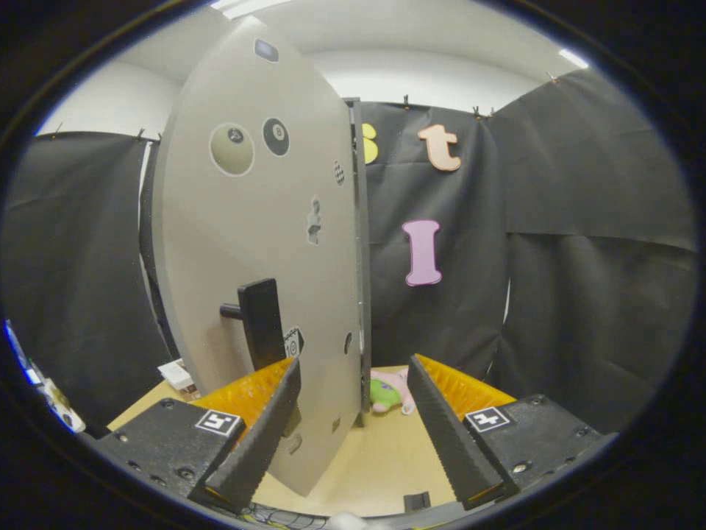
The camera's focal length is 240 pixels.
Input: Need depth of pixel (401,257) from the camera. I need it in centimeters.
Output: 103.2 cm
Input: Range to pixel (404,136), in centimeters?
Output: 98.0 cm
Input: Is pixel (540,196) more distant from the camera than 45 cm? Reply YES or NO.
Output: YES
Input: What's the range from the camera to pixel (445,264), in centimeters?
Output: 104.3 cm
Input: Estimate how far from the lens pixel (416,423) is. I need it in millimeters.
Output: 542 mm
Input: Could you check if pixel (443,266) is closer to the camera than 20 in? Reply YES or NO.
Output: NO
